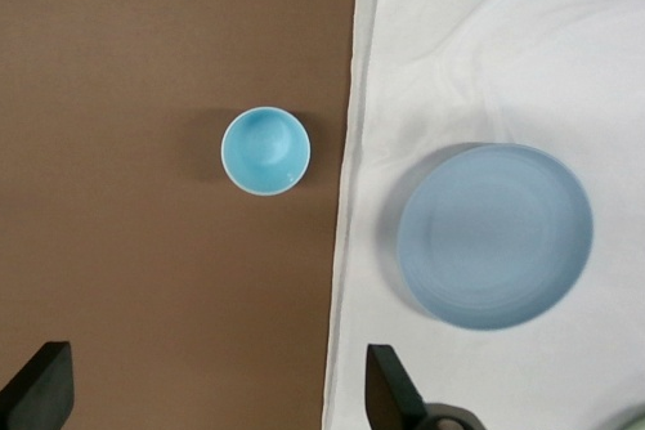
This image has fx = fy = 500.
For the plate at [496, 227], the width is 19.7 centimetres.
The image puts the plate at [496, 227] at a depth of 51.6 centimetres.
